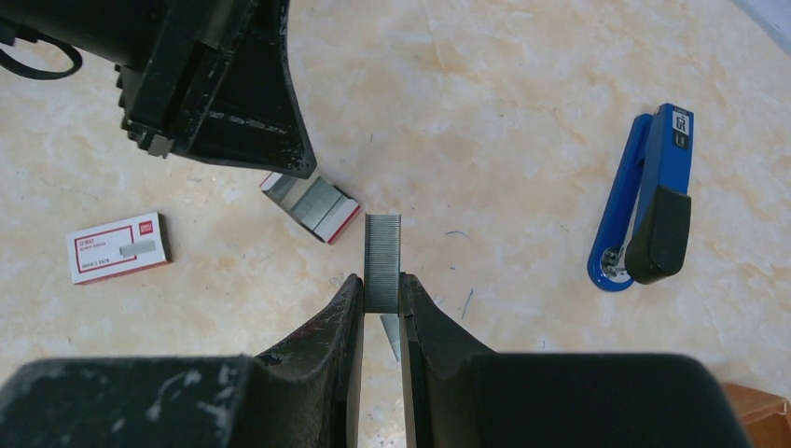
[request] how big is the blue stapler seen at 652,177 lengthwise
I need it in meters. Reply in plain English.
[reply] Roughly 0.145 meters at its longest.
[request] Set the gripper width for the white box seen at 119,247: how wide is it? I need it in meters. Reply in plain English.
[reply] Roughly 0.040 meters.
[request] What is the maximum extent of the white box seen at 119,247? I need it in meters. Reply in plain English.
[reply] I make the white box seen at 119,247 about 0.071 meters.
